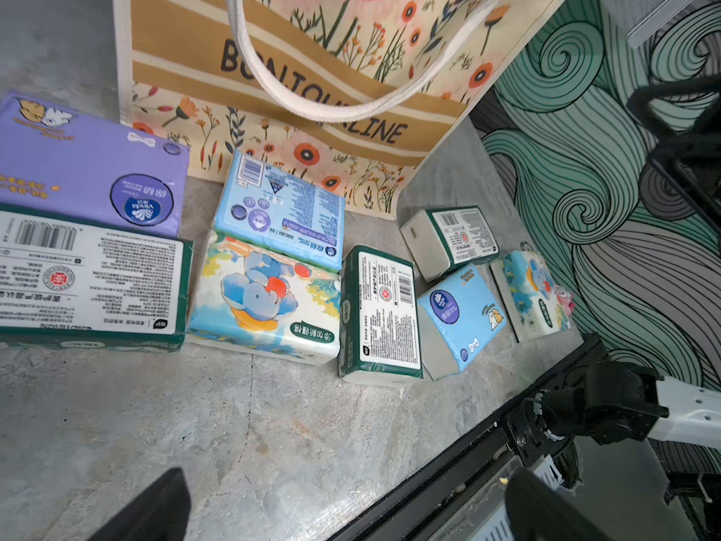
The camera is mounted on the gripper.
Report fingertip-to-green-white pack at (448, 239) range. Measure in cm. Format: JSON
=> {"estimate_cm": 41.8}
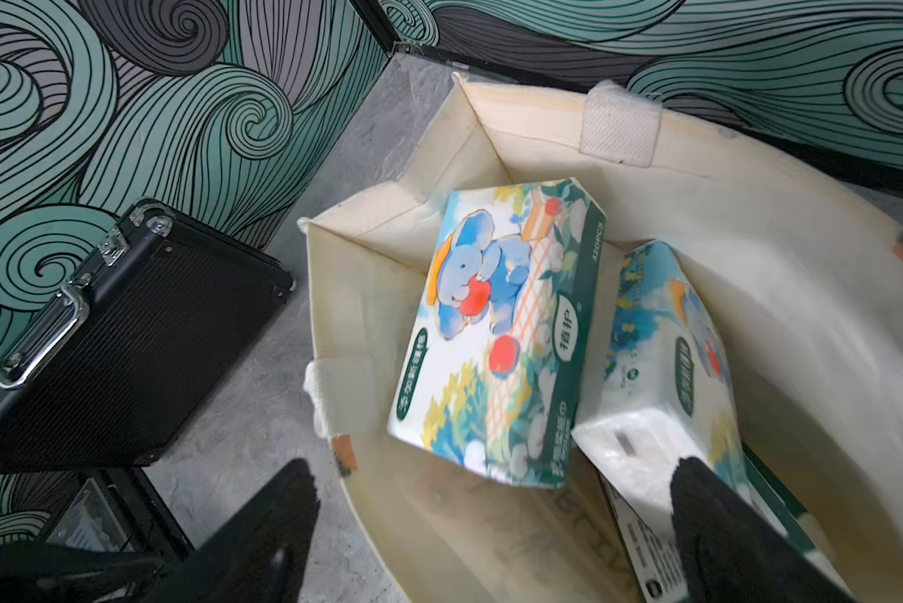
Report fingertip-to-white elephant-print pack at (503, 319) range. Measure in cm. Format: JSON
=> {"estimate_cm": 10.9}
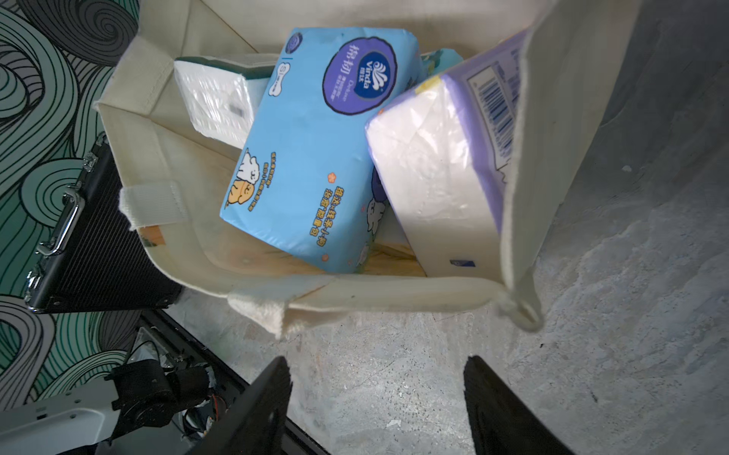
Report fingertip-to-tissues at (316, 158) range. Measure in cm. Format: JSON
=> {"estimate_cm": 11.5}
